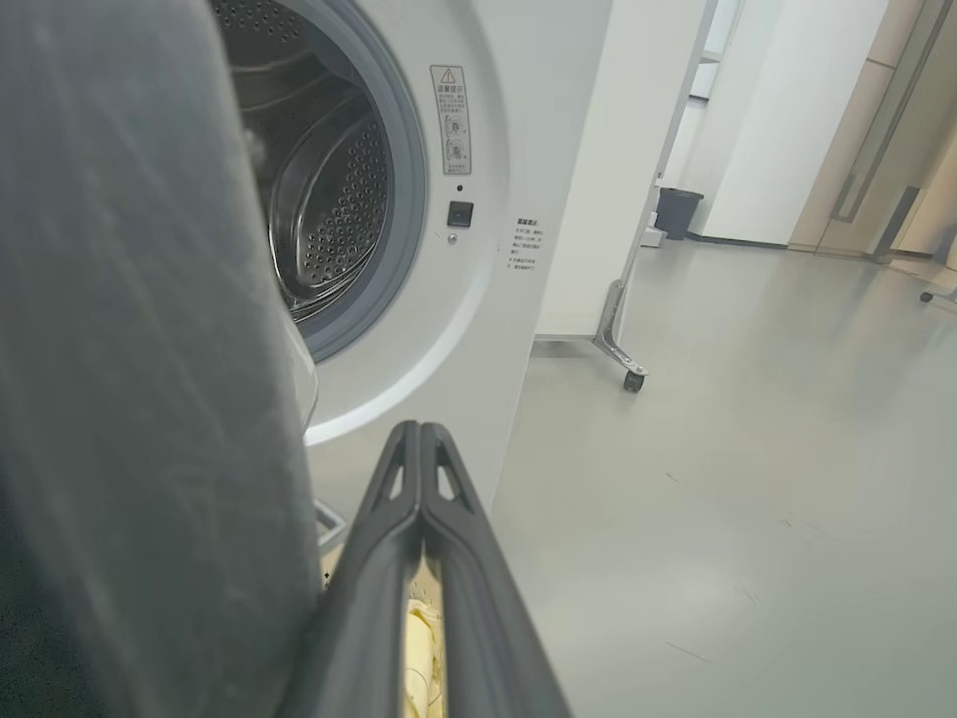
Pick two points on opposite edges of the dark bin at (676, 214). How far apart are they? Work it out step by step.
Physical size ≈ 28.9 cm
Edges: (671, 238), (682, 191)
Size in the image = √((682 − 671)² + (238 − 191)²) = 48 px
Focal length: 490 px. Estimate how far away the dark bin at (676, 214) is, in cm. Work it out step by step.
Depth = focal length × physical size ÷ size in the image = 490 × 28.9 ÷ 48 = 295.0 cm
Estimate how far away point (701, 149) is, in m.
3.07
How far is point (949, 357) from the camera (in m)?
1.79
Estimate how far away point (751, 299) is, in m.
2.15
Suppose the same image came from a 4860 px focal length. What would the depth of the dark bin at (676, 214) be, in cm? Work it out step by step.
Depth = focal length × physical size ÷ size in the image = 4860 × 28.9 ÷ 48 = 2926.1 cm
